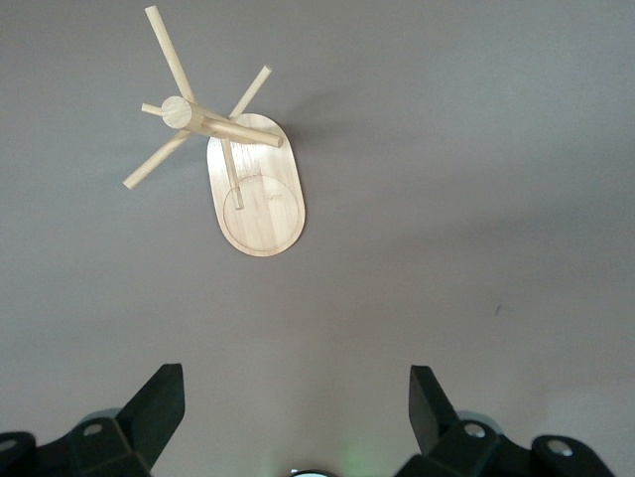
Right now, the thin bamboo peg @ <157, 24> is 303 mm from the gripper tips.
